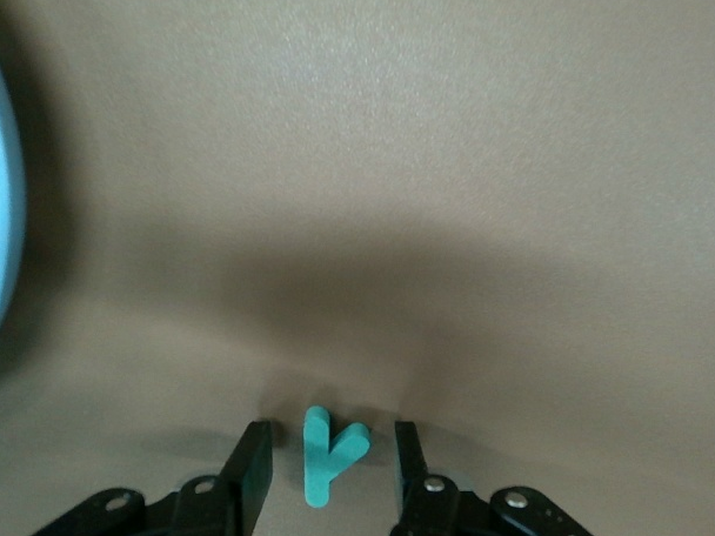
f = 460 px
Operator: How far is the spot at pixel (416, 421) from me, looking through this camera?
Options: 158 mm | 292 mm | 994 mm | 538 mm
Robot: 158 mm
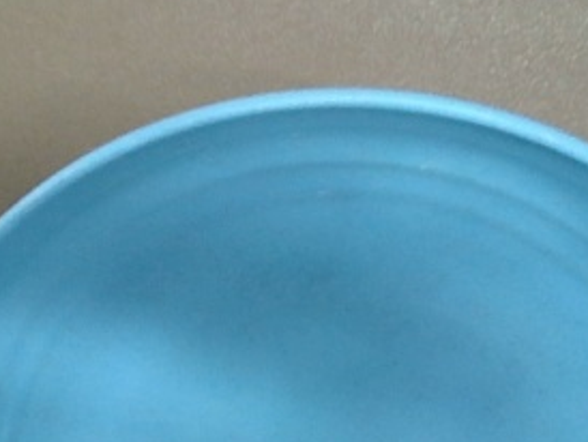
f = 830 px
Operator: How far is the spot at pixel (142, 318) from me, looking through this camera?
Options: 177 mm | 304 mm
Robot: 177 mm
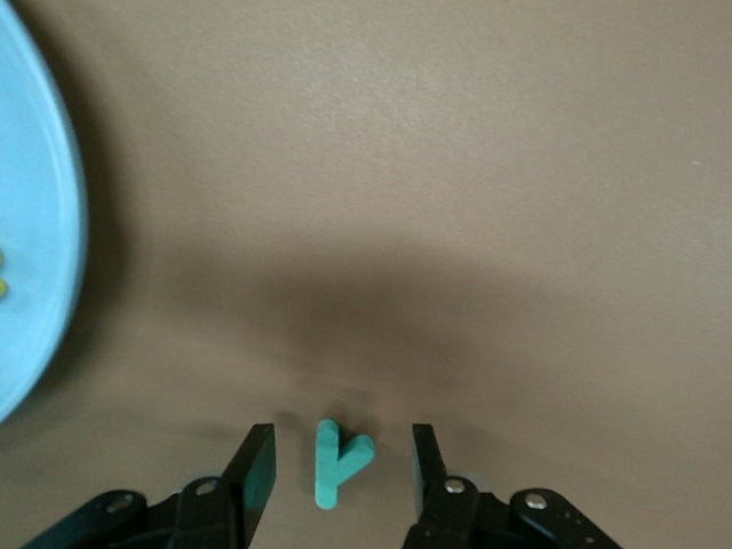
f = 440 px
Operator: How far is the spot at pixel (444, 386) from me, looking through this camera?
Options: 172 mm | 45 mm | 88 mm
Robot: 172 mm
